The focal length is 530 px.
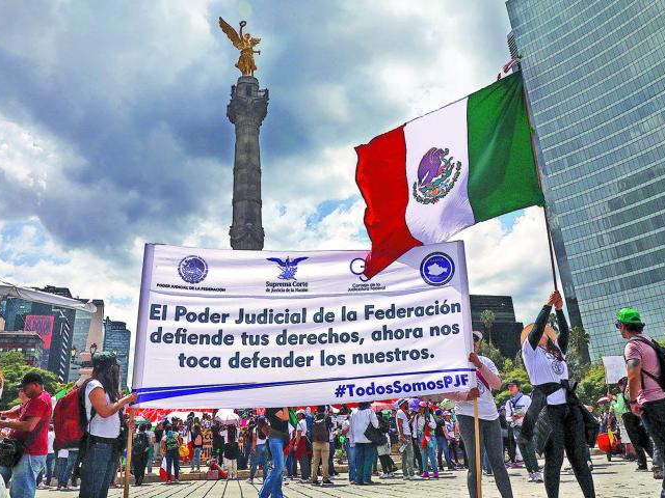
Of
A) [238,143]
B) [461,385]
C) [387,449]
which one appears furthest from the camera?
[238,143]

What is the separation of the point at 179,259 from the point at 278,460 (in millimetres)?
2719

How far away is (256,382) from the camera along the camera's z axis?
501 cm

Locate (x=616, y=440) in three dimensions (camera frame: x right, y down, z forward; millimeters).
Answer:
(8453, 5705, 15813)

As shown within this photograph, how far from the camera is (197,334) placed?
510cm

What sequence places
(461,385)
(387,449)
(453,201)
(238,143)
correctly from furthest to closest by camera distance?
(238,143)
(387,449)
(453,201)
(461,385)

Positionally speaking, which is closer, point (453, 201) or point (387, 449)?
point (453, 201)

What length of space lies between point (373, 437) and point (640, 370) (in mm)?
8321

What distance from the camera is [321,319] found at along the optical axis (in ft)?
17.6

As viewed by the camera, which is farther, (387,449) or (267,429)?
(387,449)

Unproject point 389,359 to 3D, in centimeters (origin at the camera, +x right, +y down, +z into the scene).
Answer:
(55, 108, 514)

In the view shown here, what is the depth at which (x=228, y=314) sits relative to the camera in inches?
208

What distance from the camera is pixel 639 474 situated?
9.96 m

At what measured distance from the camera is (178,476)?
1464 centimetres

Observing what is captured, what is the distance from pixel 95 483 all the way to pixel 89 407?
2.15 feet

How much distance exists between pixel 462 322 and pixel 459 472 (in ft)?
35.3

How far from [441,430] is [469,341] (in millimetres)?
10777

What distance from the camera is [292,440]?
14021 mm

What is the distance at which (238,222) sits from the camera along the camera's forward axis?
42200mm

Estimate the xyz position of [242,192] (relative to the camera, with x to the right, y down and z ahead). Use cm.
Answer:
(-741, -467, 4314)

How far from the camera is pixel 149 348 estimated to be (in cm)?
483

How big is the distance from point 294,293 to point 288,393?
106 cm

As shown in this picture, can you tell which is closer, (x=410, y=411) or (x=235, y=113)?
(x=410, y=411)
